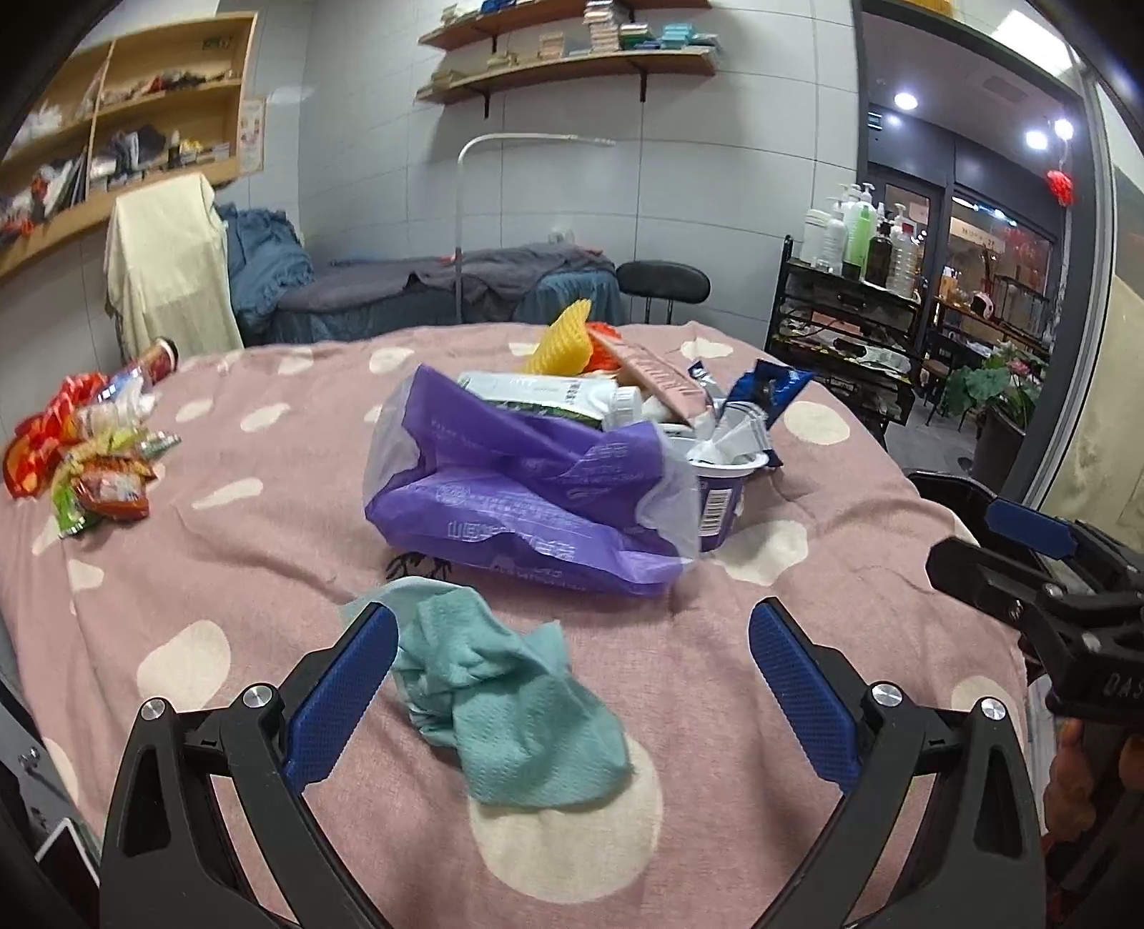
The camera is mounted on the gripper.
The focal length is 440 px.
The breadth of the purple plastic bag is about 73 mm.
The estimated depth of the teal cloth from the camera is 128 mm.
